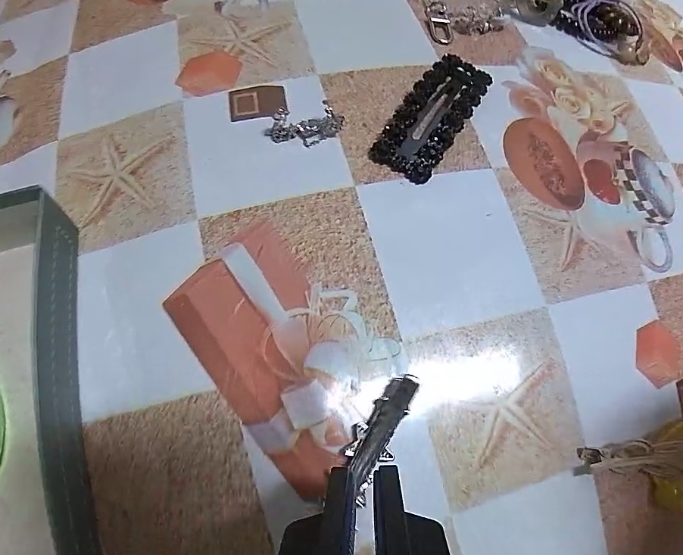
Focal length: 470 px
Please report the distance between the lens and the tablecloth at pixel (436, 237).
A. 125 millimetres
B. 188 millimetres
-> B. 188 millimetres
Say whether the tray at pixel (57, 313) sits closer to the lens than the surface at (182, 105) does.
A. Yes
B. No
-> A. Yes
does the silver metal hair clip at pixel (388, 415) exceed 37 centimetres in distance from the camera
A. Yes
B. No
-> B. No
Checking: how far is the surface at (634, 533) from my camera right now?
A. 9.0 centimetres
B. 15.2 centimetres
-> B. 15.2 centimetres
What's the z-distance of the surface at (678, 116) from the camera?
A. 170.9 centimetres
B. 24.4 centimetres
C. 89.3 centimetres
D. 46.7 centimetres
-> B. 24.4 centimetres
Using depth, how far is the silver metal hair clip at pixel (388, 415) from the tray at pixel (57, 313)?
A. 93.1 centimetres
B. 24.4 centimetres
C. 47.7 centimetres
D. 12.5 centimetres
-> D. 12.5 centimetres
